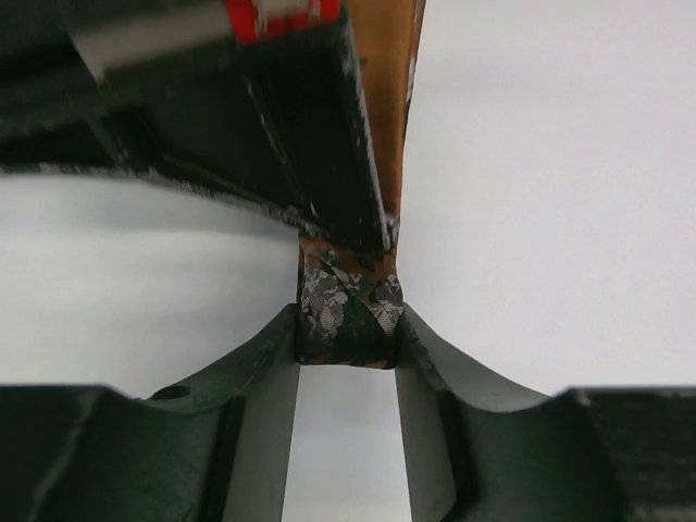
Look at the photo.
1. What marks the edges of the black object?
pale scuffs and worn spots
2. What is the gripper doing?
It is holding the patterned end of a brownish strip-like object between its fingers.
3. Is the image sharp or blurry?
somewhat blurry
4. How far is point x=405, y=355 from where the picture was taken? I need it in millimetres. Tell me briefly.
In this image, the depth of point x=405, y=355 is roughly 117 millimeters.
